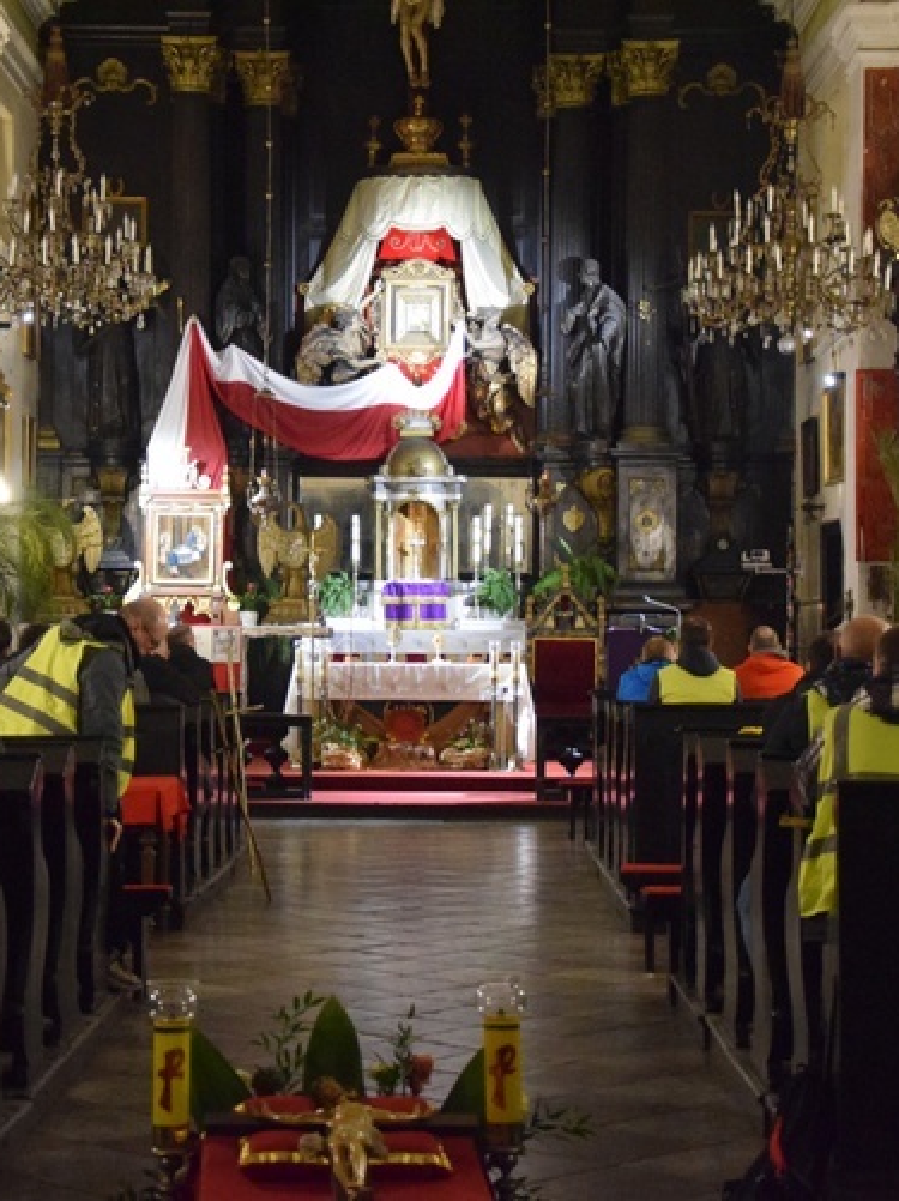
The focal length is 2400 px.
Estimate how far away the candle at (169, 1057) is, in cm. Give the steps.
Edge pixels: (172, 981), (172, 1151)
True size ~ 31.9 cm
Size in the image = 1151 - 981 = 170 px
Depth = focal length * true size / size in the image = 2400 * 31.9 / 170 = 450.4 cm
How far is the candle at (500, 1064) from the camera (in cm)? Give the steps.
Edge pixels: (501, 980), (504, 1148)
True size ~ 33.1 cm
Size in the image = sqrt((504 - 501)**2 + (1148 - 980)**2) = 168 px
Depth = focal length * true size / size in the image = 2400 * 33.1 / 168 = 472.9 cm
